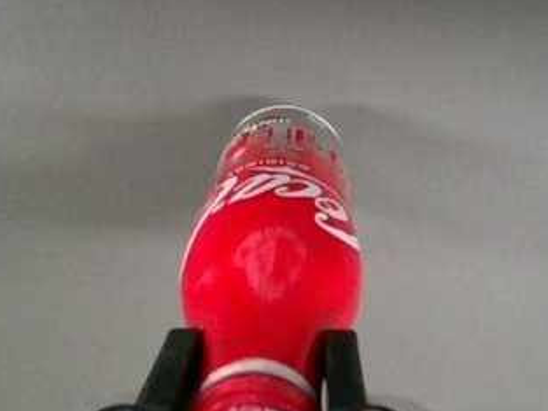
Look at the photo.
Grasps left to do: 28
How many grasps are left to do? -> There are 28 grasps left to do.
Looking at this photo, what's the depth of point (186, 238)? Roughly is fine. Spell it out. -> fourteen inches
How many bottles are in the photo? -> There is one bottle.
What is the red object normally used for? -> Holding a soft drink
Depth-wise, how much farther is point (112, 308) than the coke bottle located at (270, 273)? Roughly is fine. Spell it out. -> eight inches
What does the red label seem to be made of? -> It seems to be made of thin, shiny plastic.
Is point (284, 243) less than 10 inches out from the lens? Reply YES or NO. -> YES
